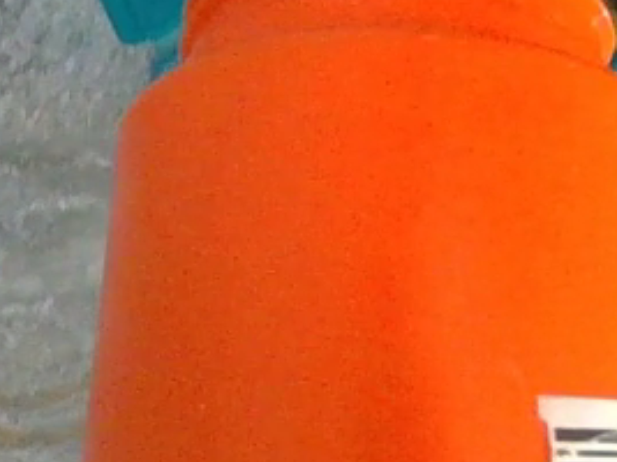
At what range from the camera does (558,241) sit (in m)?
0.062

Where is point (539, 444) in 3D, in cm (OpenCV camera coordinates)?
(1.5, 1.4, 5.7)

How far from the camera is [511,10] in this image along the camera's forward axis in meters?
0.072

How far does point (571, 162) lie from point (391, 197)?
14mm

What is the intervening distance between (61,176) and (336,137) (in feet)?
0.366

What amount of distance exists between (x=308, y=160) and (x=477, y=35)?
1.8 cm

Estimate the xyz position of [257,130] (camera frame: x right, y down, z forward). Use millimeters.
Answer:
(-3, -7, 64)

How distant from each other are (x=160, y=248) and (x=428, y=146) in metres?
0.021

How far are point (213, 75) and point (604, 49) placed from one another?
0.127ft

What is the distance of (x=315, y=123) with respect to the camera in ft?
0.205

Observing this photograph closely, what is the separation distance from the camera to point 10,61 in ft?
0.543

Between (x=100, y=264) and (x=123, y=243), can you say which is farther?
(x=100, y=264)

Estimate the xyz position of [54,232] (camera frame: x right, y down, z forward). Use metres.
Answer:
(-0.044, 0.000, 0.162)

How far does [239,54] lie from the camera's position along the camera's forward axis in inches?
2.61

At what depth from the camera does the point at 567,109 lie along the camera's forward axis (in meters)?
0.065

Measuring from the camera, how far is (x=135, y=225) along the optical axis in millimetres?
70

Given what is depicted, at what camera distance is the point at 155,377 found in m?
0.062

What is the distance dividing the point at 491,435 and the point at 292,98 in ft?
0.087

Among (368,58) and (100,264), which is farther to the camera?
(100,264)

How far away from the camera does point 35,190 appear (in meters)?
0.163

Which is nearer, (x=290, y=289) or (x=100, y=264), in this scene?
(x=290, y=289)
